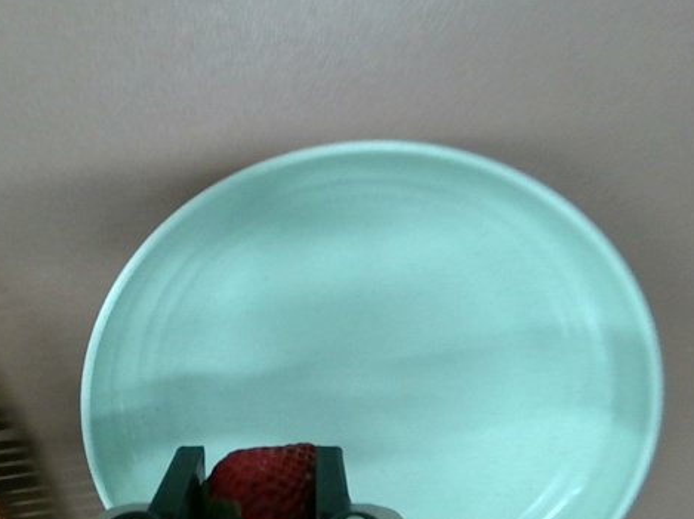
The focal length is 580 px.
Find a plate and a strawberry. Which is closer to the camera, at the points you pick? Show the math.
Plate: pixel (401, 302), depth ≈ 20.4 cm
Strawberry: pixel (261, 487), depth ≈ 14.1 cm
Compare the depths: 14.1 < 20.4
Closer to the camera: strawberry
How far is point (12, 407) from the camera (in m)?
0.225
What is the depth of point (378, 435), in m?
0.219
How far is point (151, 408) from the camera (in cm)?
21.3
